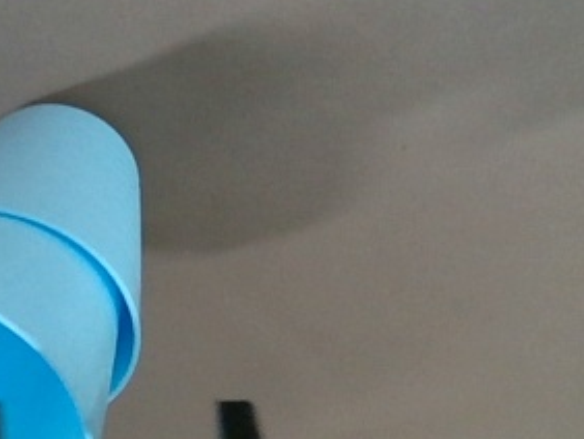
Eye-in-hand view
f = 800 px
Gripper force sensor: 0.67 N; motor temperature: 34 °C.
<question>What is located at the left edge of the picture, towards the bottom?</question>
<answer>It is a pair of light blue cups, one nested inside the other.</answer>
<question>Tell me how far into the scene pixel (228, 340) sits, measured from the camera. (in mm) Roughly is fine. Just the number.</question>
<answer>321</answer>
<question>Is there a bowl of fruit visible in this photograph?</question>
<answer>No, there is no bowl of fruit in view.</answer>
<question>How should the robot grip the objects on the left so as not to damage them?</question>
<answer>Gently, without squeezing the sides.</answer>
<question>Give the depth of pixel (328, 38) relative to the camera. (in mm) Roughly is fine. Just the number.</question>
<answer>255</answer>
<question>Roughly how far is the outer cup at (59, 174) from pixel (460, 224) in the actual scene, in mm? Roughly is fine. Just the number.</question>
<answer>150</answer>
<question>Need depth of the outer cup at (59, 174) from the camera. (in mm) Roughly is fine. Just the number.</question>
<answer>204</answer>
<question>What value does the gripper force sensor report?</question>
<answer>The gripper force sensor reports 0.67 N.</answer>
